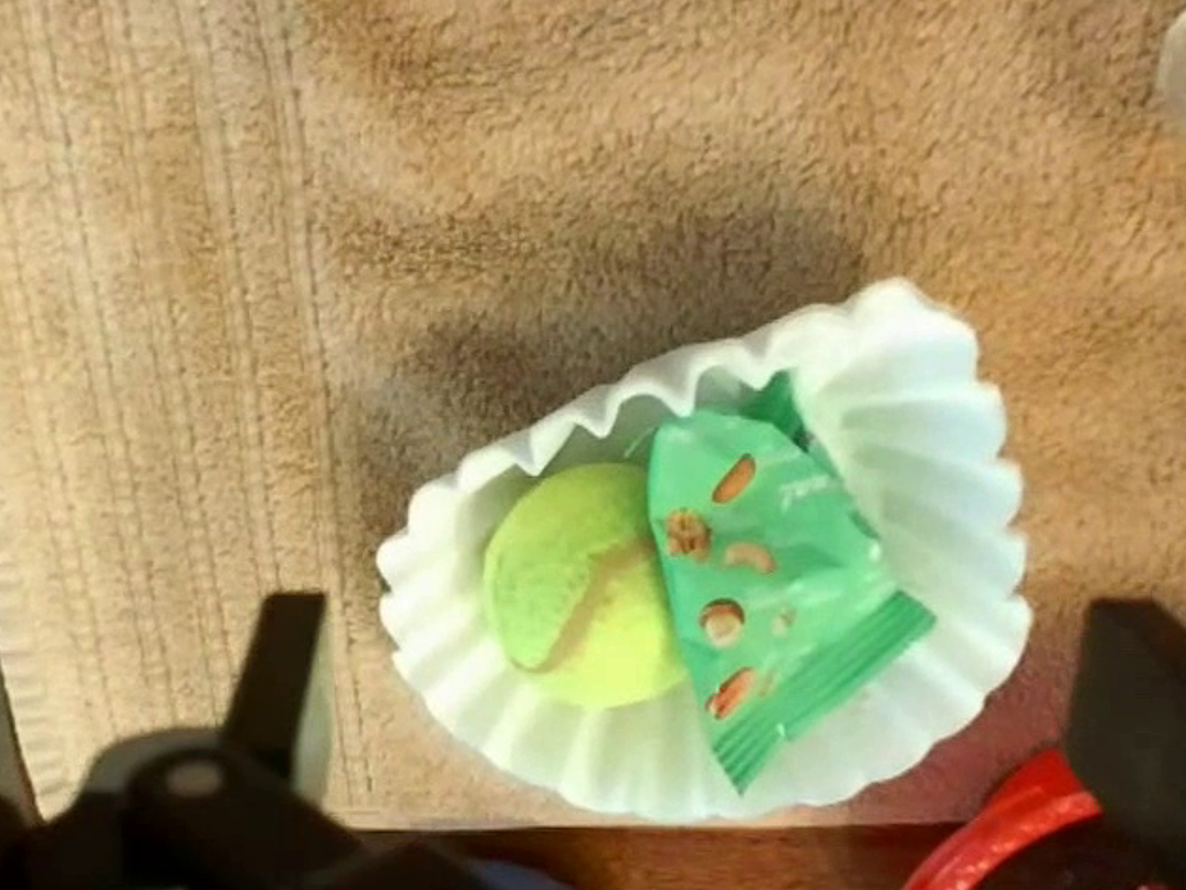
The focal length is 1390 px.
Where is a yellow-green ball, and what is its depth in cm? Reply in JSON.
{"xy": [571, 560], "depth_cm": 34.0}
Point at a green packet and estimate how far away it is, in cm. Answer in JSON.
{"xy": [790, 611], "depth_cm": 33.4}
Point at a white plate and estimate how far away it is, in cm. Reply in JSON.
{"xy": [899, 403], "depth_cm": 32.4}
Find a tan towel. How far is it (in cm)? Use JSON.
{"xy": [403, 110], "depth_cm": 33.5}
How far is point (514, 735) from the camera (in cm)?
37.6
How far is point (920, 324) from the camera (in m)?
0.317
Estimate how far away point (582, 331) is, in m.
0.363
